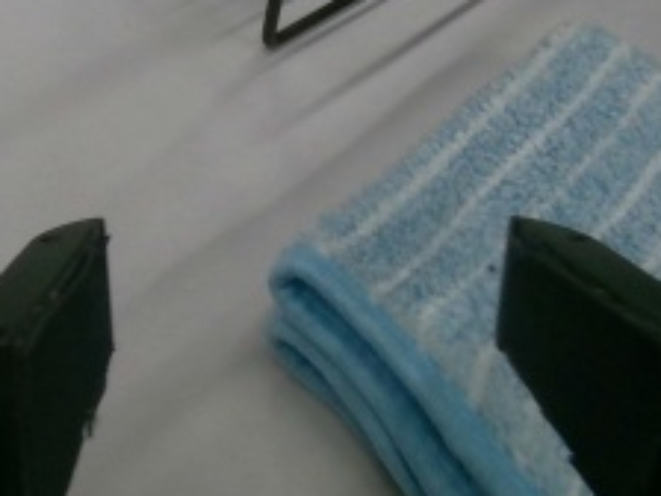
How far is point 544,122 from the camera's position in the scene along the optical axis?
0.179 metres

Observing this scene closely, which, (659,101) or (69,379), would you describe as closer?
(69,379)

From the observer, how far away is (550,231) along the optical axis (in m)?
0.102

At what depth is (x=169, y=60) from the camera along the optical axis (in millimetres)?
191

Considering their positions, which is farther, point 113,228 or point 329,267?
point 113,228

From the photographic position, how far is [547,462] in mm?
138

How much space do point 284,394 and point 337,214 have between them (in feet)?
0.150

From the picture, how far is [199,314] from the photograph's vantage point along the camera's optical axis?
157mm

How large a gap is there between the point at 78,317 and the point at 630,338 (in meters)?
0.066

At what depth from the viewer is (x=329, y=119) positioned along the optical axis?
195 millimetres

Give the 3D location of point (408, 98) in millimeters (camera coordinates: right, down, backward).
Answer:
(24, -47, -206)

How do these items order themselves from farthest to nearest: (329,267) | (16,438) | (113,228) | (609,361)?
1. (113,228)
2. (329,267)
3. (609,361)
4. (16,438)

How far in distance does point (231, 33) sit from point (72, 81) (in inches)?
2.11

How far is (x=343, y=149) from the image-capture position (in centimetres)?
19.1

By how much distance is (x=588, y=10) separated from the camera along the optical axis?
24.7cm

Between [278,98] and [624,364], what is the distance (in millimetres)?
137

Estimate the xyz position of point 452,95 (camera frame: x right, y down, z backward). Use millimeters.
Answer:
(38, -49, -211)
